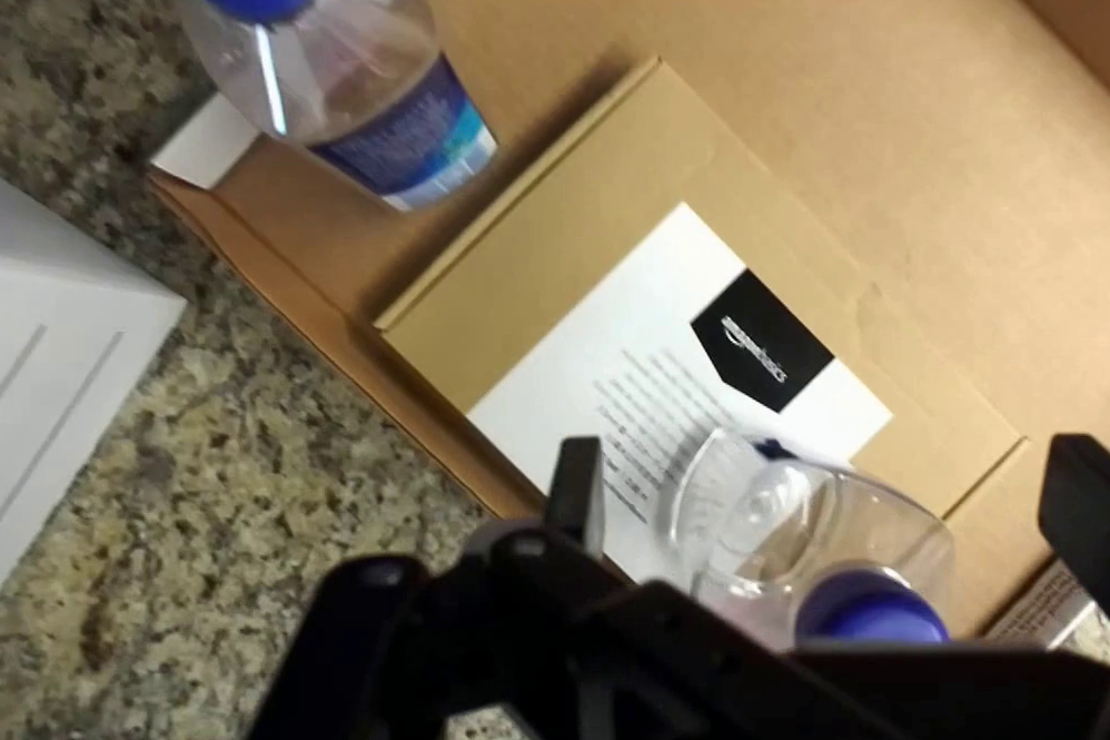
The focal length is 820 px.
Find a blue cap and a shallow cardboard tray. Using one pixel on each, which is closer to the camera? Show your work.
Blue cap: pixel (868, 611), depth ~ 16.8 cm
Shallow cardboard tray: pixel (960, 156), depth ~ 37.0 cm
Comparison: 16.8 < 37.0
Answer: blue cap
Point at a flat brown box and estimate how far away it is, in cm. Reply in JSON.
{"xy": [583, 243], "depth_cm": 33.6}
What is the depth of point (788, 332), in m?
0.34
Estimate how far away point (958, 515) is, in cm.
35.2
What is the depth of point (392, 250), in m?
0.36
